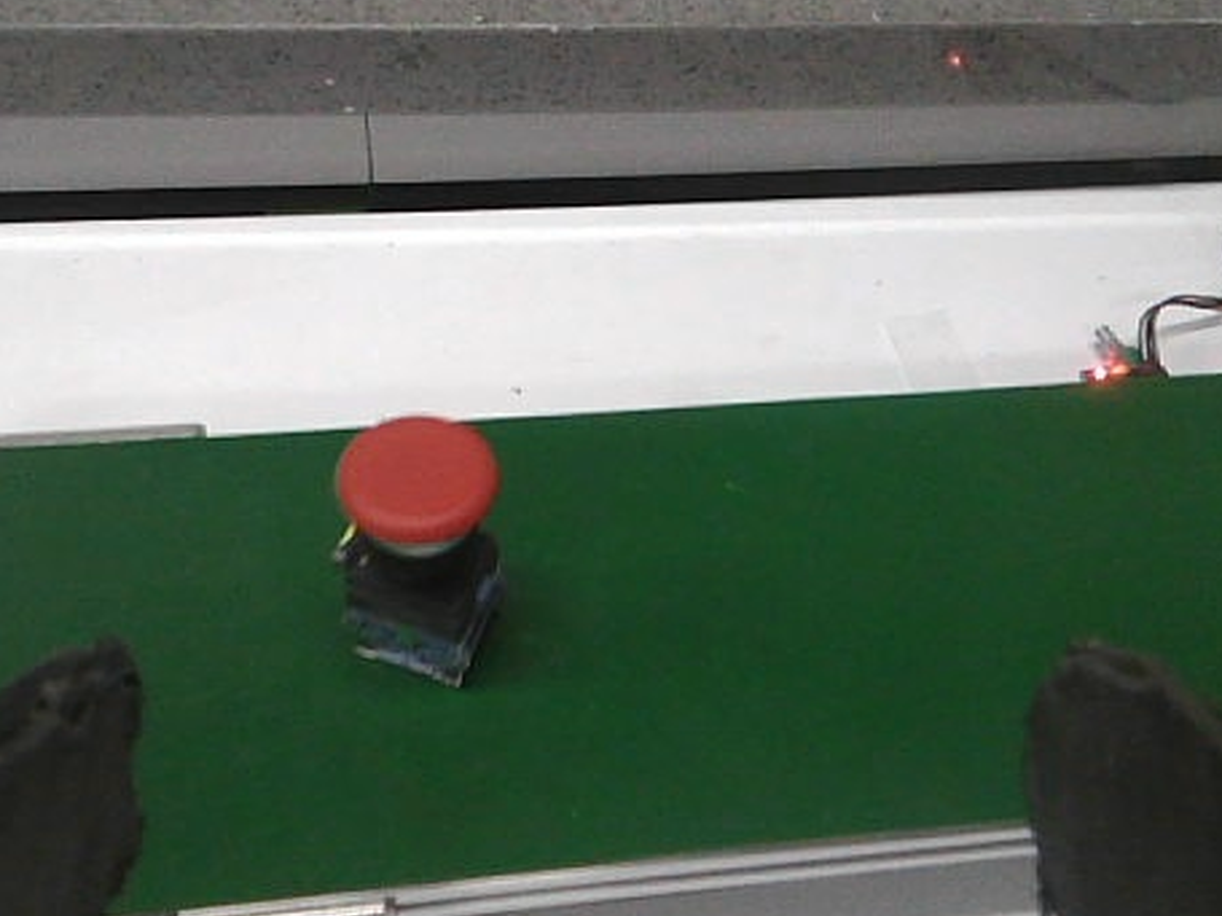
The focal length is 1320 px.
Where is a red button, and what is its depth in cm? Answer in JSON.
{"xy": [417, 479], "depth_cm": 32.7}
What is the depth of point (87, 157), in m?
0.547
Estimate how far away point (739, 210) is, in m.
0.603
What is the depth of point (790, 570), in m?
0.396
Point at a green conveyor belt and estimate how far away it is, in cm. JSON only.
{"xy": [788, 616], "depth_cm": 38.6}
